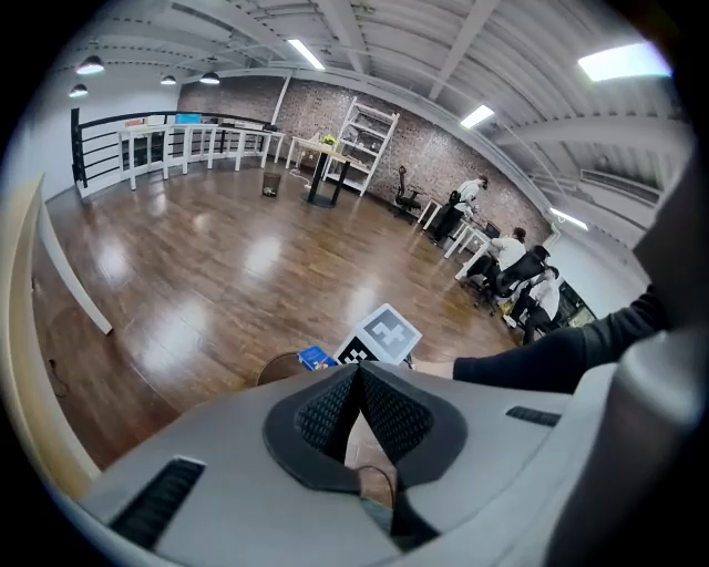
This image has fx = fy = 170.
Is the distance from the camera to the spot at <300, 161> smaller than the distance from the camera to the spot at <342, 280>?
no

Where along the depth axis is the spot at <438, 238>, counting from the camera? I need it in m.
3.22

Could you tell me how far apart the spot at <236, 187> and the spot at <300, 161> really are? I need it in m.
2.54

Which has the lower depth value, the spot at <424, 317> or the spot at <419, 214>?
spot at <424, 317>

